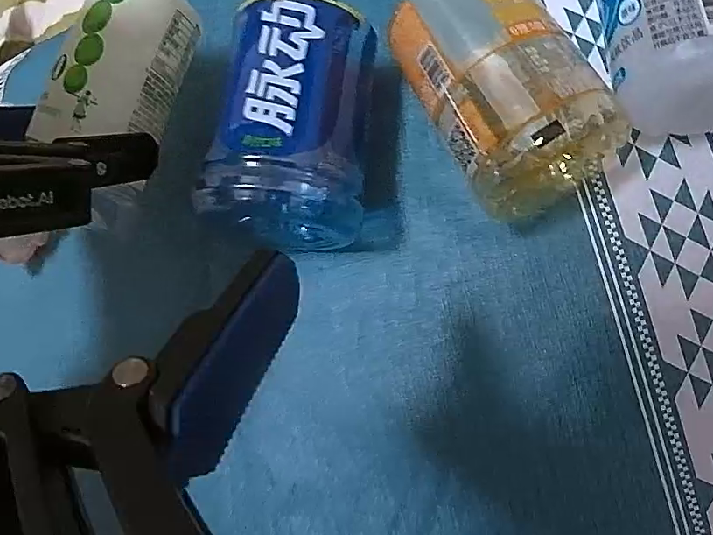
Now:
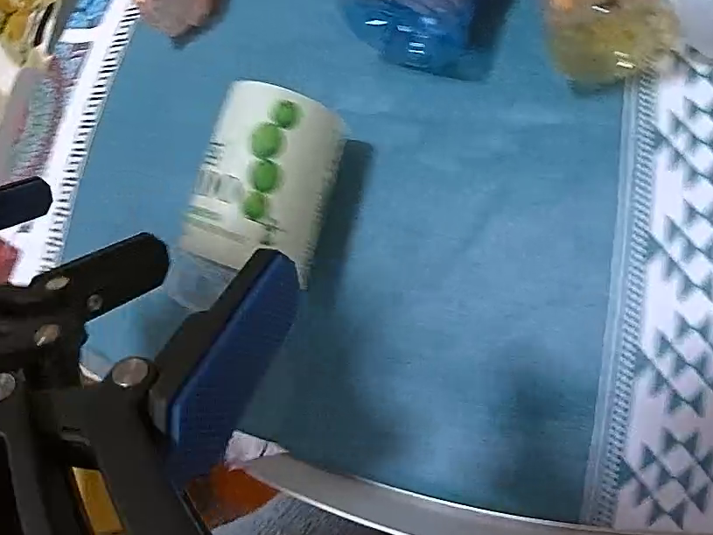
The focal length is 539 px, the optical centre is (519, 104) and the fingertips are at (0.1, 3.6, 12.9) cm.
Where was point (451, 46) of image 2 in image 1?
[348, 218]
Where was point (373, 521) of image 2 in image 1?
out of view
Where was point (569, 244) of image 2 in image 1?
[584, 413]
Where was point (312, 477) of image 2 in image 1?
out of view
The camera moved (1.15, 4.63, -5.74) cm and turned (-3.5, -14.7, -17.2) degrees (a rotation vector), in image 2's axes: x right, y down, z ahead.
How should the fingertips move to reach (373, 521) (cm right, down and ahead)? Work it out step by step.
Match in image 1: out of view, so can't triangulate
Estimated depth ≈ 15.5 cm
Right of the camera ≈ -5.6 cm
Down from the camera ≈ 16.0 cm
From the fingertips = (right, down, depth) − fingertips = (-5.6, 16.0, 15.5) − (0.1, 3.6, 12.9) = (-5.7, 12.4, 2.6) cm
Between the fingers? no
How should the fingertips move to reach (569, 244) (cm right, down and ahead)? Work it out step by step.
Match in image 1: (584, 413)
Lens distortion: too large to triangulate
Estimated depth ≈ 22.7 cm
Right of the camera ≈ 2.2 cm
Down from the camera ≈ 6.1 cm
From the fingertips = (right, down, depth) − fingertips = (2.2, 6.1, 22.7) − (0.1, 3.6, 12.9) = (2.1, 2.5, 9.8) cm
Between the fingers? no
